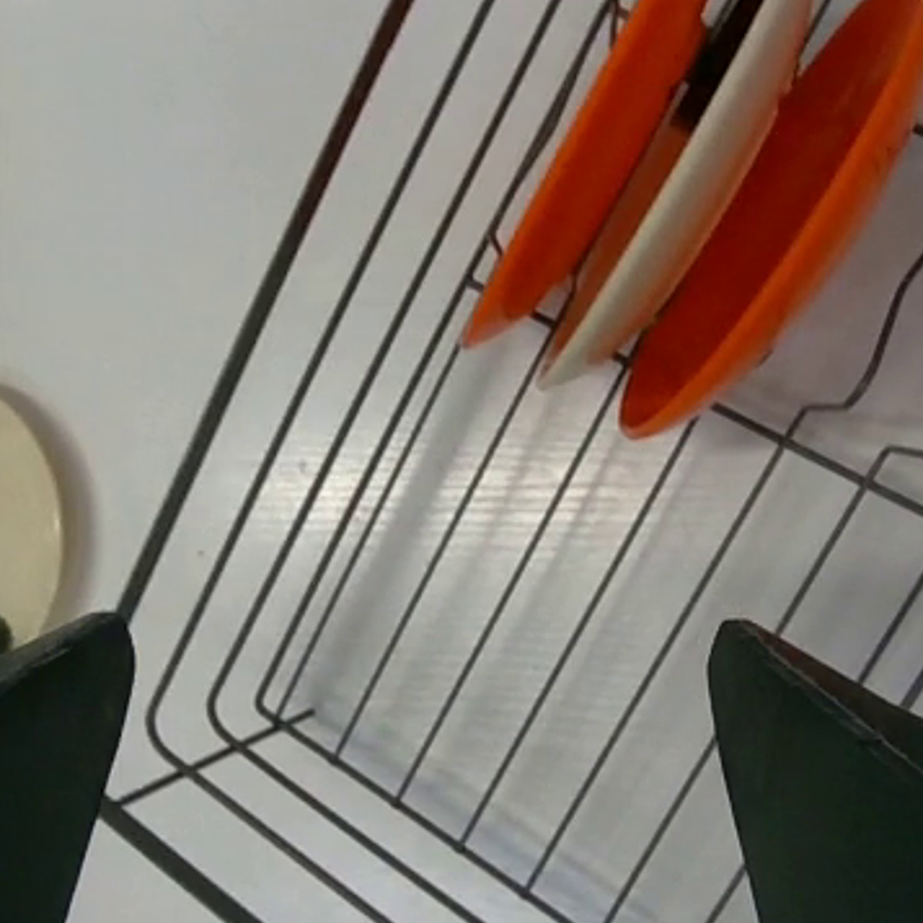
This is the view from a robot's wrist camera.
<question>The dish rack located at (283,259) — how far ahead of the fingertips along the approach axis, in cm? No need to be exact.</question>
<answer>28cm more.</answer>
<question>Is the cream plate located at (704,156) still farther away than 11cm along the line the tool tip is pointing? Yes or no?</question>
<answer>yes</answer>
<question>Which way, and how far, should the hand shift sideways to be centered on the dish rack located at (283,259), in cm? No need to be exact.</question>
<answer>About 7cm left, I think.</answer>
